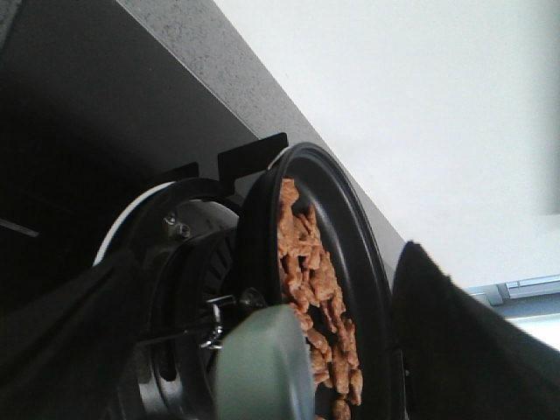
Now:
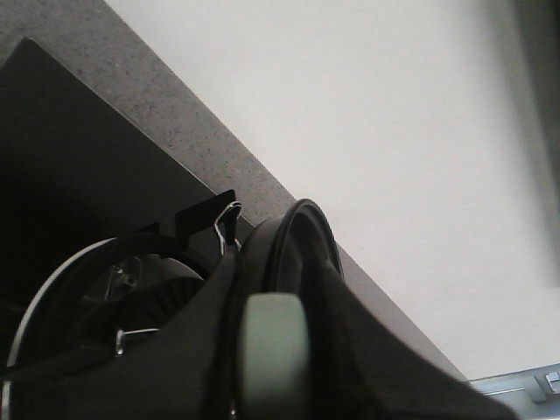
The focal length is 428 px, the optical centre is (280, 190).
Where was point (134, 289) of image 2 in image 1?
[188, 239]
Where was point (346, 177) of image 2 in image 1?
[369, 106]
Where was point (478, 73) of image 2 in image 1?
[533, 3]
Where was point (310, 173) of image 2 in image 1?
[332, 101]
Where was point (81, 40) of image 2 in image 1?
out of view
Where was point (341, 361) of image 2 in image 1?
on the gripper
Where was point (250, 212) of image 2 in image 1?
hidden
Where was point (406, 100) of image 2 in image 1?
[451, 27]
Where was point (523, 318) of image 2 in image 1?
[509, 241]
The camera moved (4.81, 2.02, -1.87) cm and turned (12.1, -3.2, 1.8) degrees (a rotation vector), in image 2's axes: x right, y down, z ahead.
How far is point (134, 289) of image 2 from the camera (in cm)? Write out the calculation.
In image 1: (188, 239)
Lens distortion: small
Corrected for the turn = (188, 239) rotated by (-12.1, 3.2, -1.8) degrees = (212, 336)
Parallax in x = 212 − 134 = 78 px
Pixels from centre = 212 − 280 = -68 px
Depth = (focal length × move right − pixels from centre × move ahead) / parallax = (428 × 4.81 − (-68) × (-1.87)) / 78 = (2058.68 − 127.16) / 78 = 1931.52 / 78 = 24.8 cm
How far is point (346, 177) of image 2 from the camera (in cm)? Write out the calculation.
In image 1: (369, 106)
Lens distortion: small
Corrected for the turn = (369, 106) rotated by (-12.1, 3.2, -1.8) degrees = (391, 194)
Parallax in x = 391 − 346 = 45 px
Pixels from centre = 391 − 280 = 111 px
Depth = (focal length × move right − pixels from centre × move ahead) / parallax = (428 × 4.81 − 111 × (-1.87)) / 45 = (2058.68 − (-207.57)) / 45 = 2266.25 / 45 = 50.4 cm
